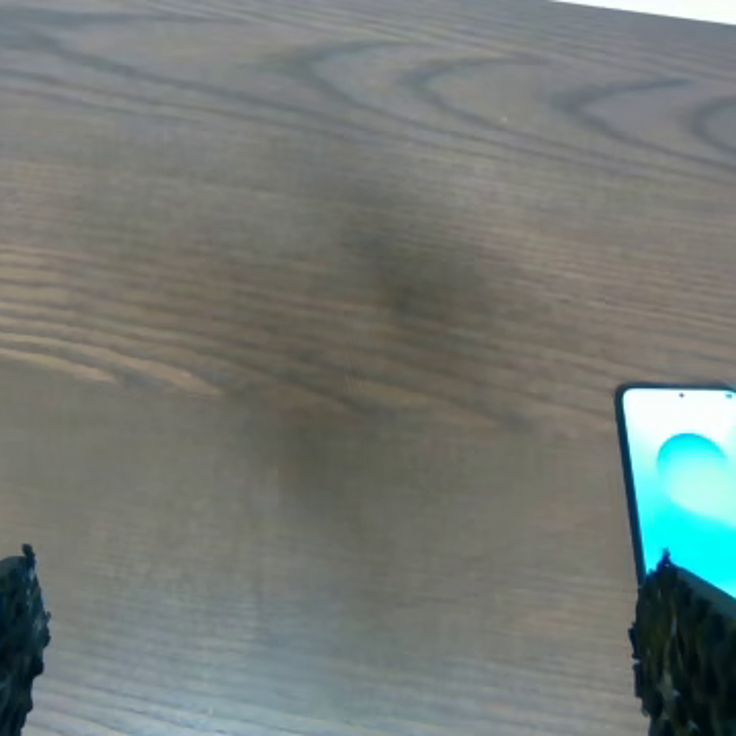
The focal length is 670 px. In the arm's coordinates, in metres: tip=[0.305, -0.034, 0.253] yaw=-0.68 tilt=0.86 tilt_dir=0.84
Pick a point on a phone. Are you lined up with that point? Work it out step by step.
Phone: at (704, 499)
Spot straight below the gripper: (311, 635)
Error right in the image ≈ 0.214 m
Error up in the image ≈ 0.071 m
Image right, in the arm's axes = (cos(yaw), sin(yaw)) = (cos(-0.68), sin(-0.68)) = (0.778, -0.629)
Image up, in the arm's axes = (-sin(yaw), cos(yaw)) = (0.629, 0.778)
Move = error right × image right + error up × image up = 0.214 × (0.778, -0.629) + 0.071 × (0.629, 0.778) = (0.211, -0.079) m
Goal = tip + move = (0.305, -0.034) + (0.211, -0.079) = (0.516, -0.113) m
Distance to move = √(0.211² + (-0.079)²) = 0.225 m
Lined up (within 0.02 m)? 0.225 ≥ 0.02, so no
